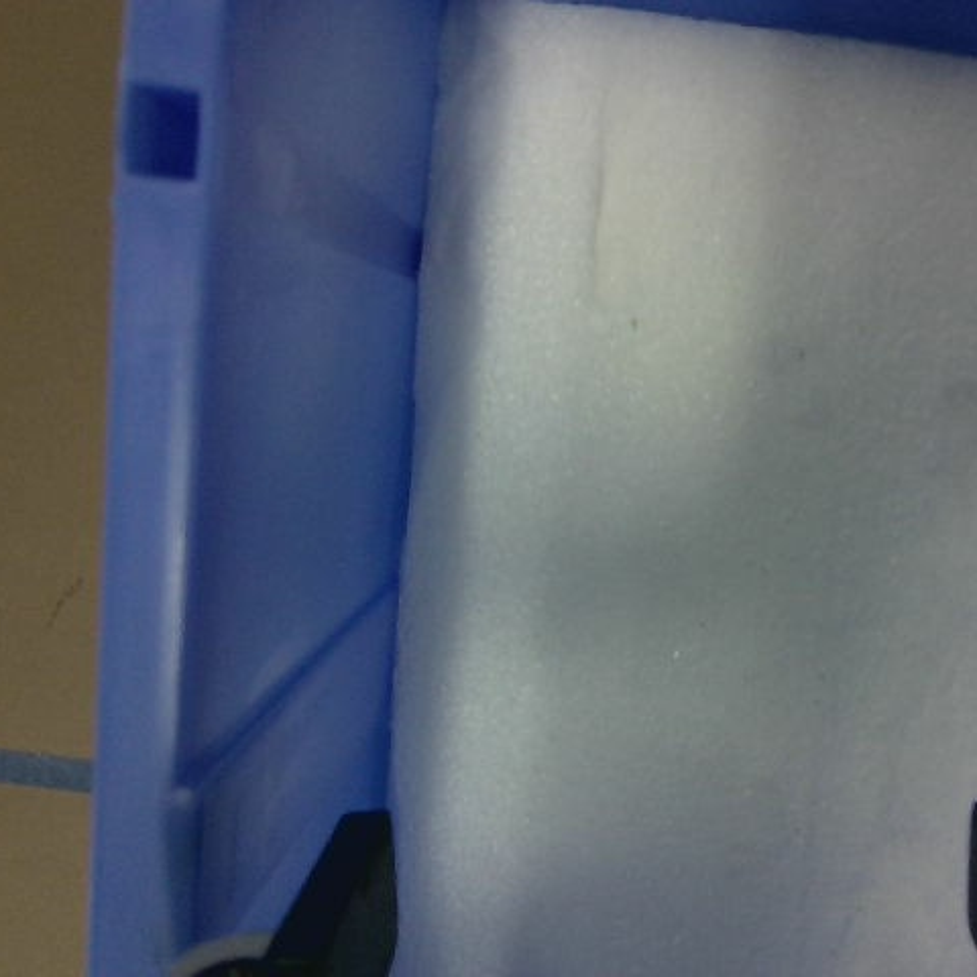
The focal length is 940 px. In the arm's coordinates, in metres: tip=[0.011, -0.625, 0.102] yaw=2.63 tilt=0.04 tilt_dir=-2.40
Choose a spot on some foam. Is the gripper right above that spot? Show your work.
Foam: pixel (790, 310)
Where the gripper would land: (648, 704)
Gap right in the picture ≈ 0.035 m
Gap up in the picture ≈ 0.095 m
Picture right, in the arm's axes = (cos(yaw), sin(yaw)) = (cos(2.63), sin(2.63)) = (-0.872, 0.490)
Picture up, in the arm's axes = (-sin(yaw), cos(yaw)) = (-0.490, -0.872)
Move = gap right × picture right + gap up × picture up = 0.035 × (-0.872, 0.490) + 0.095 × (-0.490, -0.872) = (-0.077, -0.066) m
Target = tip + move = (0.011, -0.625) + (-0.077, -0.066) = (-0.066, -0.691) m
Length of the move = √((-0.077)² + (-0.066)²) = 0.101 m
Lined up (within 0.02 m)? 0.101 ≥ 0.02, so no
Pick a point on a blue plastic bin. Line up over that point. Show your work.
Blue plastic bin: pixel (275, 117)
Where the gripper would land: (648, 704)
Gap right in the picture ≈ -0.057 m
Gap up in the picture ≈ 0.115 m
Picture right, in the arm's axes = (cos(yaw), sin(yaw)) = (cos(2.63), sin(2.63)) = (-0.872, 0.490)
Picture up, in the arm's axes = (-sin(yaw), cos(yaw)) = (-0.490, -0.872)
Move = gap right × picture right + gap up × picture up = -0.057 × (-0.872, 0.490) + 0.115 × (-0.490, -0.872) = (-0.007, -0.128) m
Target = tip + move = (0.011, -0.625) + (-0.007, -0.128) = (0.004, -0.753) m
Length of the move = √((-0.007)² + (-0.128)²) = 0.128 m
Lined up already (within 0.02 m)? 0.128 ≥ 0.02, so no
